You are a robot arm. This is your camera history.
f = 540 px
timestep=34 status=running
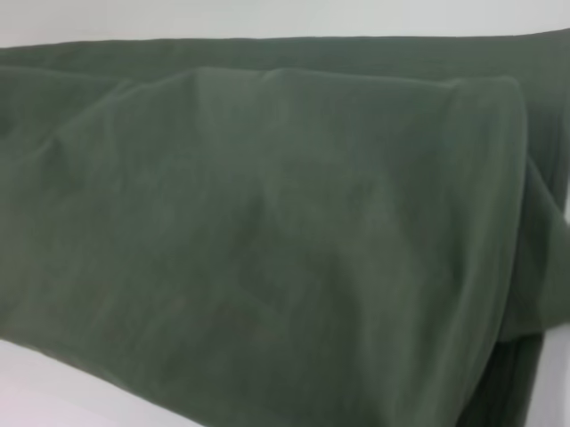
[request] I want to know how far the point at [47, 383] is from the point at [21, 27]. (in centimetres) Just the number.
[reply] 36.6
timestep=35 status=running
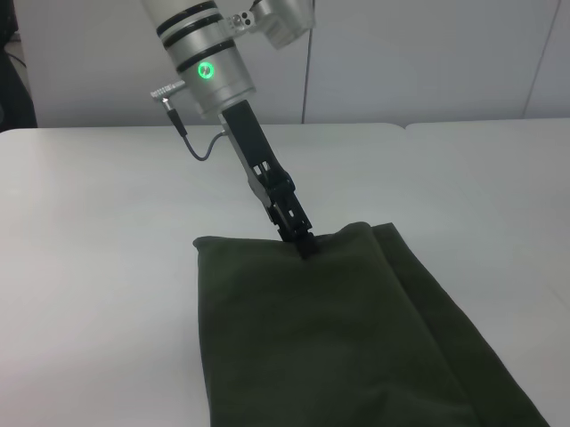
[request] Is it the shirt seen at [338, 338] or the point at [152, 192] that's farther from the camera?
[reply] point at [152, 192]
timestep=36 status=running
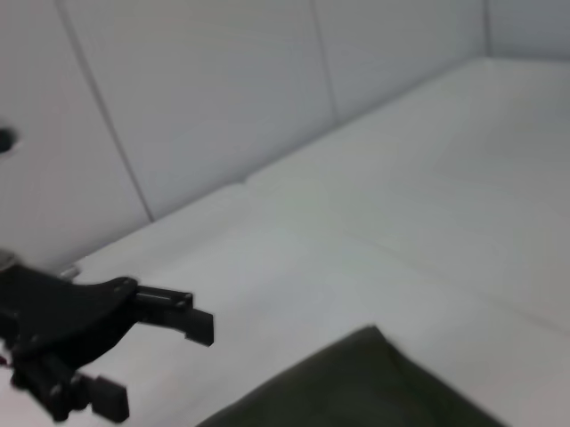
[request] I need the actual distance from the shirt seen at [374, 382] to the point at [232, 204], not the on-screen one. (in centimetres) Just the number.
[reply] 44.9
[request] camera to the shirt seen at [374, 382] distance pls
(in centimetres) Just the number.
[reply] 45.2
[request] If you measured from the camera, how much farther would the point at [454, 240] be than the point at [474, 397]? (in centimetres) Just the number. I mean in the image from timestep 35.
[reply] 18.4
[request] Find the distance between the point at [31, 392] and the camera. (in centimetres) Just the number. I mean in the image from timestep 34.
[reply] 26.6
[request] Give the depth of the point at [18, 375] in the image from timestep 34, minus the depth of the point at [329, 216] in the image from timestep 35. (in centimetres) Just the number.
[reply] -35.1
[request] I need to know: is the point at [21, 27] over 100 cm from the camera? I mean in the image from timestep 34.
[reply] No
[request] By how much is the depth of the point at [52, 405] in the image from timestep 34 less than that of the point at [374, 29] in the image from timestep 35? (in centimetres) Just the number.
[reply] 54.9
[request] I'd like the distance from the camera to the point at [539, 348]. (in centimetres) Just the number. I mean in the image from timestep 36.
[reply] 43.5
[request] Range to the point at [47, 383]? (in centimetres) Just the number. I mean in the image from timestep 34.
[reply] 26.7
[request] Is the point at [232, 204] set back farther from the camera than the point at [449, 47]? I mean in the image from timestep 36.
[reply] No
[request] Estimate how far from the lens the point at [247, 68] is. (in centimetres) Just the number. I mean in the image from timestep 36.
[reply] 88.6
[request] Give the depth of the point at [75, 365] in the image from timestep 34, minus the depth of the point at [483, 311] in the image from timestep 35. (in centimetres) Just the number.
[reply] -23.3
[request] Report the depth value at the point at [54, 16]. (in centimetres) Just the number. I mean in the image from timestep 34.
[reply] 49.1
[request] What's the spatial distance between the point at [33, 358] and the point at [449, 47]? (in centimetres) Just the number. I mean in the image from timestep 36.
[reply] 98.8
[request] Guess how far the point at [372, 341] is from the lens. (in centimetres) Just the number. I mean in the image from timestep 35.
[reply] 45.8
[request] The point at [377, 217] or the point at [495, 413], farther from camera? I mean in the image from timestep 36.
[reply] point at [377, 217]
